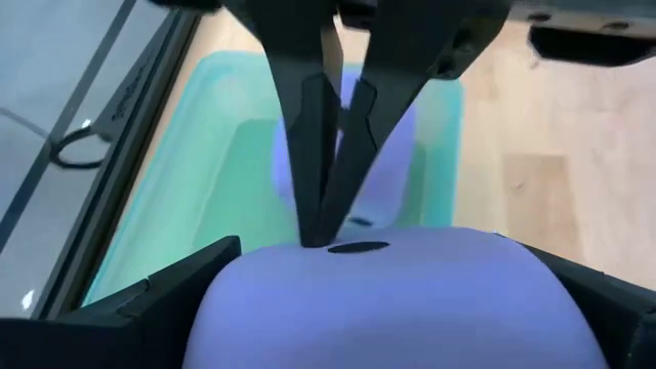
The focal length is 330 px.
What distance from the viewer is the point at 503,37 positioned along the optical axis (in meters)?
0.318

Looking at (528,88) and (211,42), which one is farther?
(211,42)

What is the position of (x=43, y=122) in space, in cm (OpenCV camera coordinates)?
(-128.3, -29.2, 146.6)

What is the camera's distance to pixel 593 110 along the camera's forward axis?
10.70 inches

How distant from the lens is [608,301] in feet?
0.208

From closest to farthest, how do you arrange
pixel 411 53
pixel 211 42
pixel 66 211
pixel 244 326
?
pixel 244 326 < pixel 411 53 < pixel 211 42 < pixel 66 211

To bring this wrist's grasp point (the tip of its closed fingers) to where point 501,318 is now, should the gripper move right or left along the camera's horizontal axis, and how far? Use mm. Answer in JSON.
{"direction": "right", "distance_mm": 22}

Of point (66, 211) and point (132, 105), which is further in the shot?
point (66, 211)

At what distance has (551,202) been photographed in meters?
0.243

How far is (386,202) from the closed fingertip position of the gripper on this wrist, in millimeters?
136

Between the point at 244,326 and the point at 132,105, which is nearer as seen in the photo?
the point at 244,326

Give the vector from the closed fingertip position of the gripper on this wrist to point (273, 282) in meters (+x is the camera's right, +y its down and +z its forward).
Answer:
(-0.022, 0.001, -0.040)

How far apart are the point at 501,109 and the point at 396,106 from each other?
219 mm

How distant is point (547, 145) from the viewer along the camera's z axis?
0.264 metres

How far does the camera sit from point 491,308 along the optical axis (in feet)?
0.208

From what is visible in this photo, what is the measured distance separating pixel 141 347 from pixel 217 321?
0.53 inches

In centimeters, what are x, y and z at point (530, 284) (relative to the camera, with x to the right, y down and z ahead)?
(4.1, 2.0, 6.7)

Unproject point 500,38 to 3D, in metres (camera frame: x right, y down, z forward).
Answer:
(0.165, -0.144, 0.318)

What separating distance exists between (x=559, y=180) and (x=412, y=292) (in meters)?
0.243

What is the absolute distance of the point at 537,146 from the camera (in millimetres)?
264

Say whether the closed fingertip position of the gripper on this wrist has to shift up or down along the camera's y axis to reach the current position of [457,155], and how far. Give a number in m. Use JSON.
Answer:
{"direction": "up", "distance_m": 0.045}

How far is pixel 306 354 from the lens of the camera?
0.061m

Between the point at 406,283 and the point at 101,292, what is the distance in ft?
0.893

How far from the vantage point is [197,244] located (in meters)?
0.264

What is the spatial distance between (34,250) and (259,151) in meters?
1.398

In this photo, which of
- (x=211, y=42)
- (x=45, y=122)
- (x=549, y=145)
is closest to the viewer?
(x=549, y=145)

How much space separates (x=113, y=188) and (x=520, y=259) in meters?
0.323
